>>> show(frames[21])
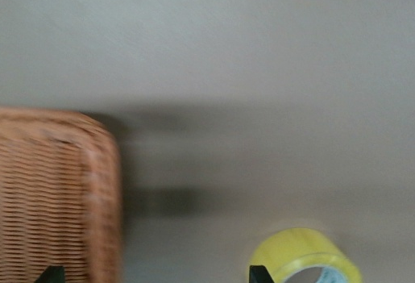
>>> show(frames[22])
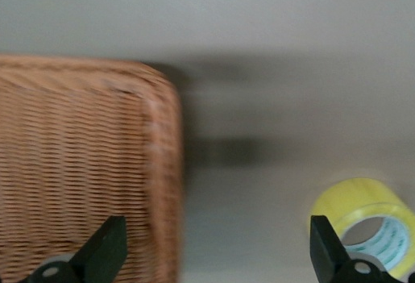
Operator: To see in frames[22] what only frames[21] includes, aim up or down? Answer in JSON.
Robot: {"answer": "up"}
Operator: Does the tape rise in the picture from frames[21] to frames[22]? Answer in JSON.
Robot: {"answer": "yes"}
